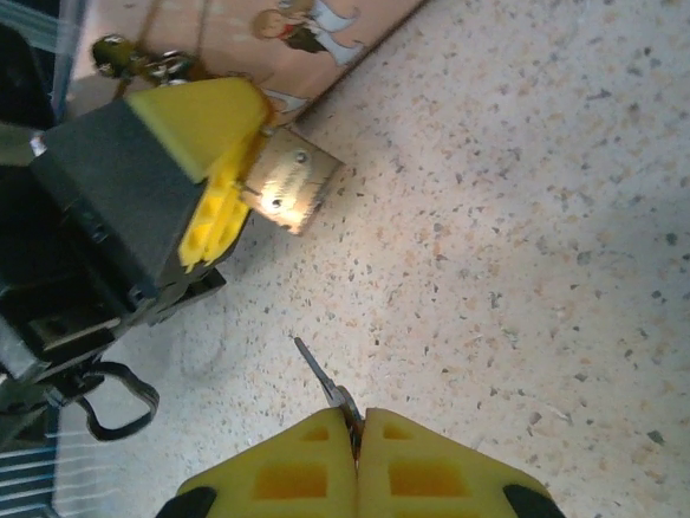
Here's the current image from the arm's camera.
Which has the lower depth value, the padlock at (x=288, y=192) or the table at (x=539, y=213)?
the table
Which of the two, pixel (x=95, y=356) or pixel (x=157, y=179), is further from the camera?
pixel (x=95, y=356)
How far away does pixel (x=384, y=73) sit from the point where this was shot (mm)?
169 millimetres
What's the length of the vector from the table at (x=539, y=213) to pixel (x=95, y=356) (mm)?
172 millimetres
Depth to pixel (x=287, y=246), please. I need it in mm.
209 millimetres
Is the gap between the camera and pixel (x=431, y=114) smaller than 68 millimetres?
no
